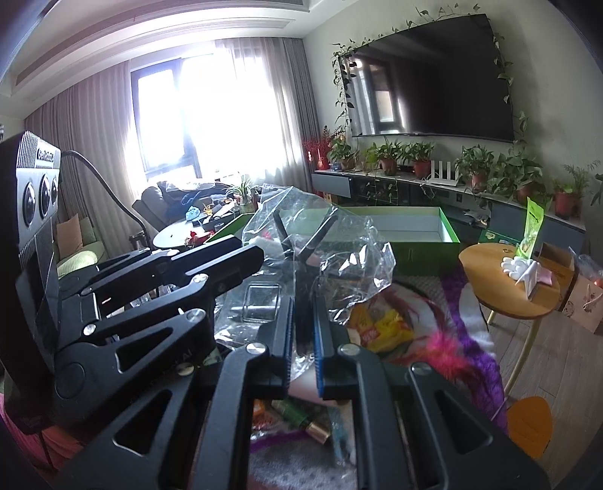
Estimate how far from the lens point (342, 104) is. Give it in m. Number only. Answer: 2.11
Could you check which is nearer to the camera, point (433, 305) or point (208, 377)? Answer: point (208, 377)
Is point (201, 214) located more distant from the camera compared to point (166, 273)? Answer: Yes.
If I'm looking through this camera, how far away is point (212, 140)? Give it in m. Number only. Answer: 2.37
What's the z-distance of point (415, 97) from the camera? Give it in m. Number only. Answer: 1.34
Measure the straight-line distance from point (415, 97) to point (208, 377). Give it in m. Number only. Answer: 1.95
